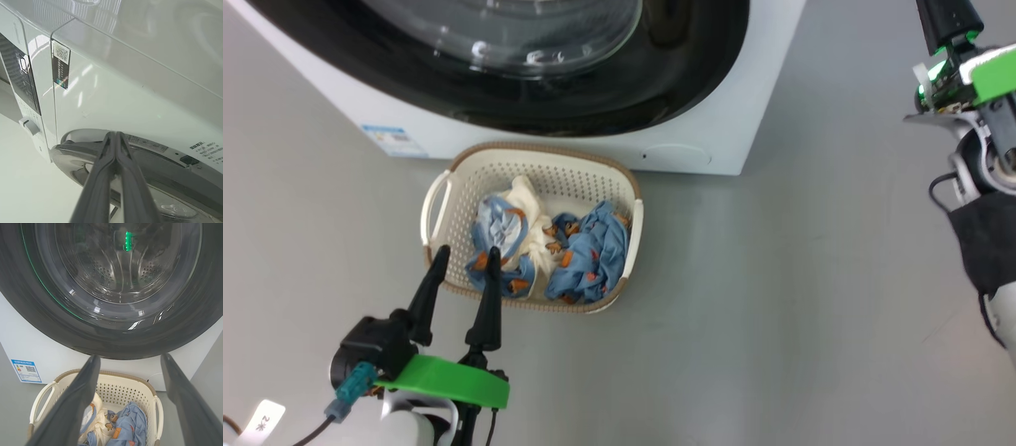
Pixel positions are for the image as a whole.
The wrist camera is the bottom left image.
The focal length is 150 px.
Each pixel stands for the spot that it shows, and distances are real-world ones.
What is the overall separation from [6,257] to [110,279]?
19.3cm

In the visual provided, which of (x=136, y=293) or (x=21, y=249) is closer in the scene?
(x=21, y=249)

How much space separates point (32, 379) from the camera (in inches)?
21.02

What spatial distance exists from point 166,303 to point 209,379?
0.500 metres

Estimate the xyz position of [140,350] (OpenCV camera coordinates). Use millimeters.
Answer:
(71, 39, 374)

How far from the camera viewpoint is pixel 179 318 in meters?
0.325

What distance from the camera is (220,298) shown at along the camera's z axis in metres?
0.267

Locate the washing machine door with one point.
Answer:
(122,343)

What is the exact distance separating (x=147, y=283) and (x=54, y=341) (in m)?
0.277

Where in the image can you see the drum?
[122,275]

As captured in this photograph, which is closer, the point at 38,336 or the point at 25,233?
the point at 25,233

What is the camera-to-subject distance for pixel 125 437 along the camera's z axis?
365mm

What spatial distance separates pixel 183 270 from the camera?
300 millimetres

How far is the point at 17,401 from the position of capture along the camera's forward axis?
20.69 inches

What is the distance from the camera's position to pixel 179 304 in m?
0.321

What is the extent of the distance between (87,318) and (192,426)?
32.0 cm

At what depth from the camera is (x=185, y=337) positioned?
334 mm

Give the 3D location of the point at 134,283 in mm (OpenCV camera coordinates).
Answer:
(56, -121, 356)

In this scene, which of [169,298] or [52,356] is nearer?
[169,298]
